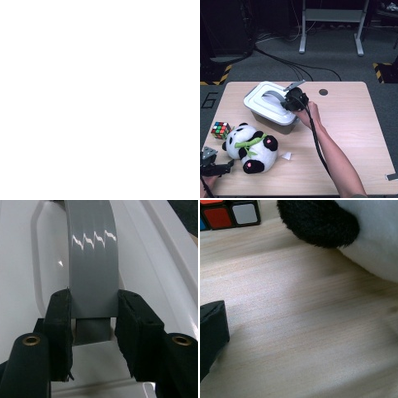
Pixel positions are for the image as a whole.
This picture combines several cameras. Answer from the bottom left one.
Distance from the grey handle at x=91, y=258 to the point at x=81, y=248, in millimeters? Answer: 7 mm.
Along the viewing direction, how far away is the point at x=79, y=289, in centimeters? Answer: 10 cm.
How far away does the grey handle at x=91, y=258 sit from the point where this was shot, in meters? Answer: 0.10 m.
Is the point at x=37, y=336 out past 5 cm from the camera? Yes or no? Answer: Yes.
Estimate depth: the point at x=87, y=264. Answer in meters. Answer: 0.10 m.
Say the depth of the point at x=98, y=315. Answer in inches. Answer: 4 in.
